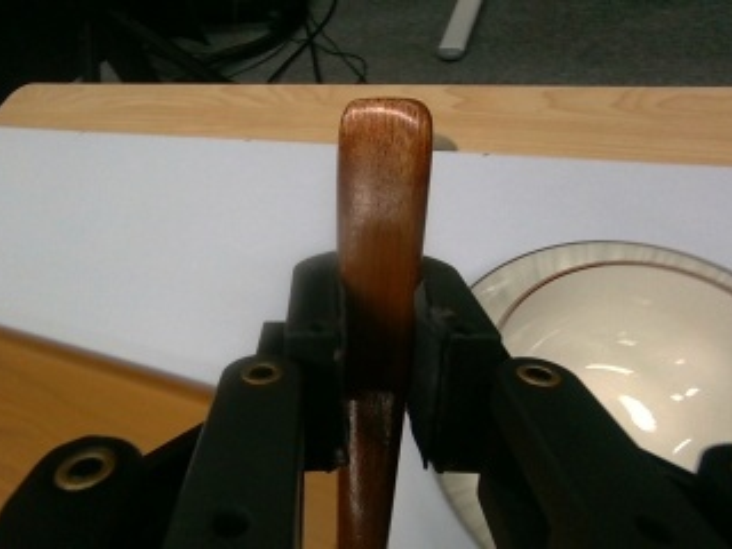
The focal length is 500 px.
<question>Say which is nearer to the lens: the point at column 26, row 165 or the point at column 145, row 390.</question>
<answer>The point at column 145, row 390</answer>
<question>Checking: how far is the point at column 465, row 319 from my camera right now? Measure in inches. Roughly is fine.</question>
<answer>Approximately 3 inches</answer>
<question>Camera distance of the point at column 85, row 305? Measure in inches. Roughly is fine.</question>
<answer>Approximately 14 inches</answer>
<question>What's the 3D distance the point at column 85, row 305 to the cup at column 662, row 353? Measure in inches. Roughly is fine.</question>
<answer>Approximately 15 inches</answer>
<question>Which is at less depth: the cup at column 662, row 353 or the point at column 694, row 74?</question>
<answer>The cup at column 662, row 353</answer>
